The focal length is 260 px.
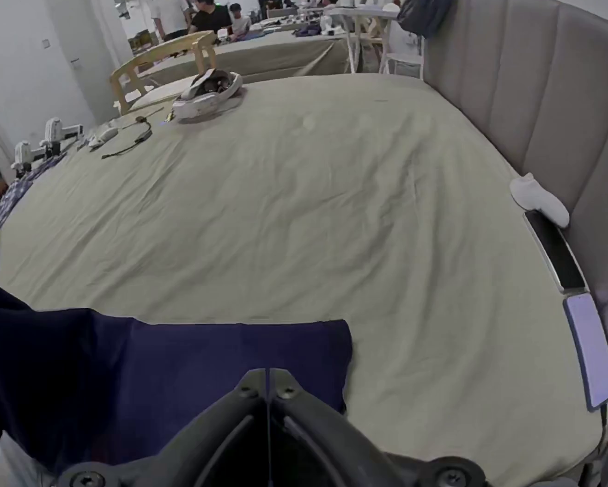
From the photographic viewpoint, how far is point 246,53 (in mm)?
1598

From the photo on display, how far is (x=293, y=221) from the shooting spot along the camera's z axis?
0.37 metres

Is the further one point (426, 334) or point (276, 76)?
point (276, 76)

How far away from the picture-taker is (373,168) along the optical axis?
0.44 meters

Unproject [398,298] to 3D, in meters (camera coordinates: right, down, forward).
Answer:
(0.109, 0.061, 0.283)

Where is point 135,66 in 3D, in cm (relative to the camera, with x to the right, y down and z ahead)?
(-97.4, -111.0, 114.0)

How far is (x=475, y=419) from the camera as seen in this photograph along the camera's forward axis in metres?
0.19

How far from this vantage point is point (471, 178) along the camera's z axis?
1.363 ft

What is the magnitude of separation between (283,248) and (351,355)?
0.16 m

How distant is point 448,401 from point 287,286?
0.718 feet

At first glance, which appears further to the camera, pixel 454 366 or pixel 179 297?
pixel 179 297

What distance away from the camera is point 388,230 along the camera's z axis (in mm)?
348

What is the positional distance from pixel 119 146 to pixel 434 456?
39.62 inches

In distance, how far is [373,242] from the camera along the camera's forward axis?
33.7 centimetres

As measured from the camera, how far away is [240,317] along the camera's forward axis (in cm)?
28.1

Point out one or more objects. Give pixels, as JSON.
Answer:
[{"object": "white sock", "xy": [539, 195]}]

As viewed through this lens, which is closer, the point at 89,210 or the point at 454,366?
the point at 454,366

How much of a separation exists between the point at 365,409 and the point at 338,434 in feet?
0.61
